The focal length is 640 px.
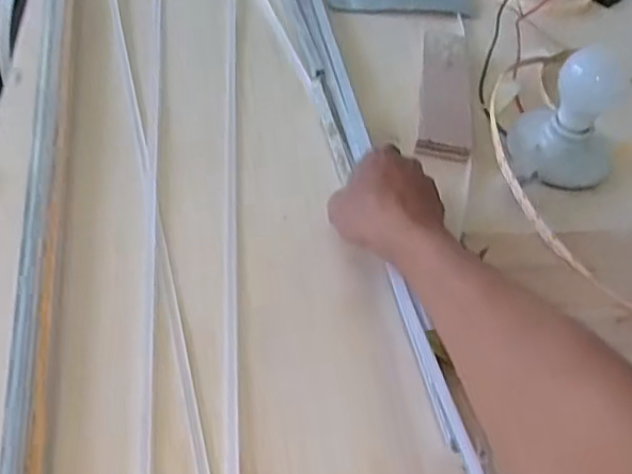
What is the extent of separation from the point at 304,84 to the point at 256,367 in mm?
312

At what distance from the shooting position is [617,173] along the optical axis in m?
0.596

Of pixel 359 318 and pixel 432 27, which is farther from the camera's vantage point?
pixel 432 27

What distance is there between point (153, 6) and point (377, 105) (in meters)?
0.290

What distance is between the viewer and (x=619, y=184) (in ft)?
1.932

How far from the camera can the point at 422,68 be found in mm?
661

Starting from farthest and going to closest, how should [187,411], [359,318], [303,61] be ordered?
[303,61], [359,318], [187,411]

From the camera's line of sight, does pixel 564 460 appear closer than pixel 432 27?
Yes

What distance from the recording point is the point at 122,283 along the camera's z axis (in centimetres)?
47.0

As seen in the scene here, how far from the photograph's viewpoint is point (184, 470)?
38.0 cm

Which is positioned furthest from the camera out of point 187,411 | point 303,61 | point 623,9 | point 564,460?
point 623,9

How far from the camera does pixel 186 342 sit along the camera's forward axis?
0.442 meters

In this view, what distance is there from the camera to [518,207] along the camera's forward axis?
53.6cm

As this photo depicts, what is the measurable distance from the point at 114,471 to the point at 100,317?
0.376 feet

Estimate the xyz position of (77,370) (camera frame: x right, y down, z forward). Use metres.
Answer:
(-0.157, 0.088, 0.418)

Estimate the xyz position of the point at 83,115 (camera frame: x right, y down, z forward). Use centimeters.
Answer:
(-21.6, -11.3, 59.4)

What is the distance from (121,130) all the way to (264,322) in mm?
247

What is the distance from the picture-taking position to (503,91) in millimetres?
674

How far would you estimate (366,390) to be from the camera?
1.412ft

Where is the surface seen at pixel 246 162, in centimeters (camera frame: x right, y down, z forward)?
(-6.2, -6.6, 56.9)

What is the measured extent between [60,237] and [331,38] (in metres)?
0.350

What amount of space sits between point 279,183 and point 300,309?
0.129 m

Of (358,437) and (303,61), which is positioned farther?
(303,61)
